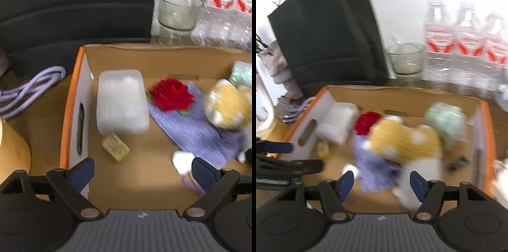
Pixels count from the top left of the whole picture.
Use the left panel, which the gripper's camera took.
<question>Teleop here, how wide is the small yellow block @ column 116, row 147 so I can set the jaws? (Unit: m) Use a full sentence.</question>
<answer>The real width of the small yellow block @ column 116, row 147 is roughly 0.023 m.</answer>
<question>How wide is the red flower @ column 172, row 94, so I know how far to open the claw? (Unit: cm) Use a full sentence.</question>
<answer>A gripper closing on the red flower @ column 172, row 94 needs an opening of about 5.3 cm.</answer>
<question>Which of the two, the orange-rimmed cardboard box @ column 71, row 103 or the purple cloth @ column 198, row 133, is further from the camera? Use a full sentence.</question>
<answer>Comparing the purple cloth @ column 198, row 133 and the orange-rimmed cardboard box @ column 71, row 103, the more distant object is the purple cloth.</answer>
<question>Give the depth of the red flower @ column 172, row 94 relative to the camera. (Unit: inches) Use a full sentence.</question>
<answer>The distance between the lens and the red flower @ column 172, row 94 is 9.5 in.</answer>
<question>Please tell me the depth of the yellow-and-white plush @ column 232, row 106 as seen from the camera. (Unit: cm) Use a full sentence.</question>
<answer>The yellow-and-white plush @ column 232, row 106 sits 20.1 cm from the camera.</answer>
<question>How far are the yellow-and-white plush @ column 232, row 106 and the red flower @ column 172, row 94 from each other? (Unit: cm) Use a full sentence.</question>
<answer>A string stretched from the yellow-and-white plush @ column 232, row 106 to the red flower @ column 172, row 94 would measure 8.1 cm.</answer>
